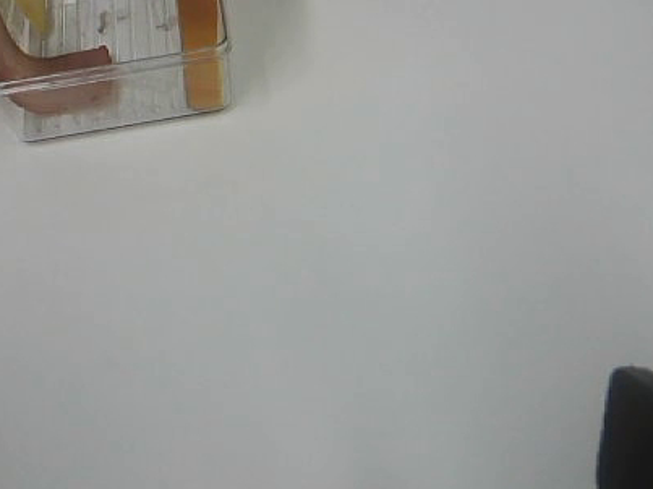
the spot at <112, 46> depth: 48.2 centimeters
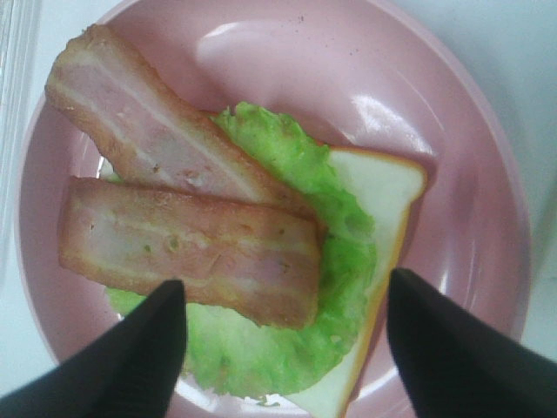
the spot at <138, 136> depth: 17.2 centimeters
